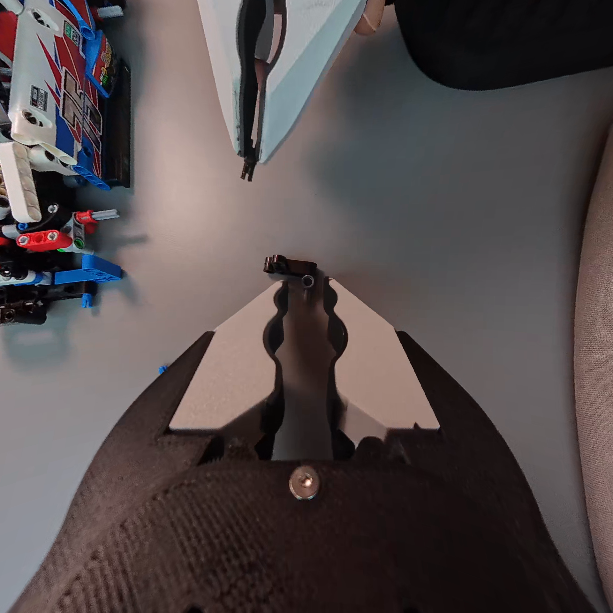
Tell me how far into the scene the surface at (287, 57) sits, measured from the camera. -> Roughly 0.090 m.
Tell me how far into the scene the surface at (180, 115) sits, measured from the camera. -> Roughly 0.180 m.
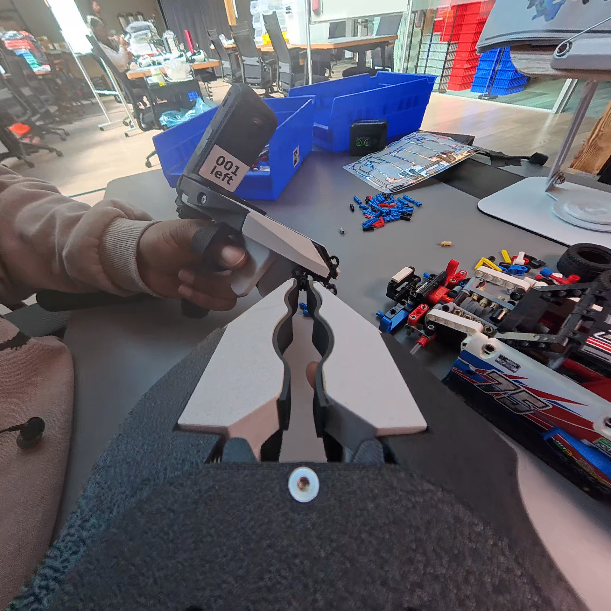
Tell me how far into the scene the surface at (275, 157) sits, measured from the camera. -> Roughly 0.405 m.
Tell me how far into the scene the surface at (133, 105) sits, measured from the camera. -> Roughly 2.347 m.
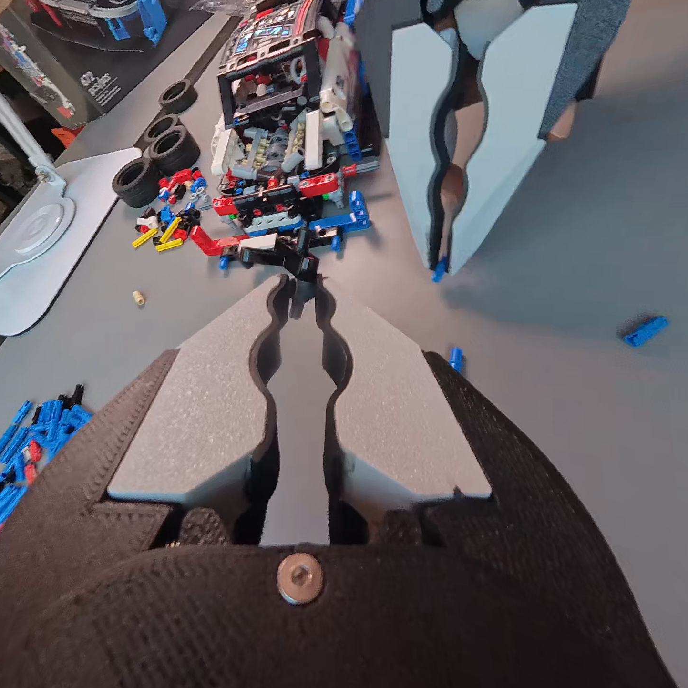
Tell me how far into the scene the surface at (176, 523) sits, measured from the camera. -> Roughly 0.061 m.
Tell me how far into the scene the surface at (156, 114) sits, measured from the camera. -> Roughly 0.404 m.
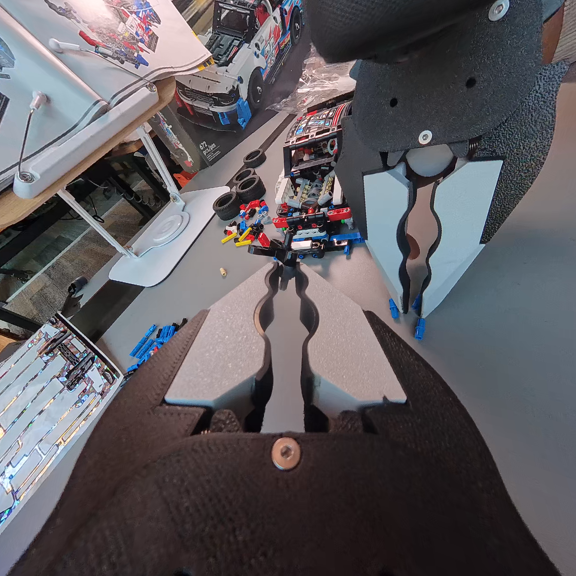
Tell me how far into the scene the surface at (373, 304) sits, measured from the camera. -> Roughly 0.199 m.
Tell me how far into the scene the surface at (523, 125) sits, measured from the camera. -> Roughly 0.103 m.
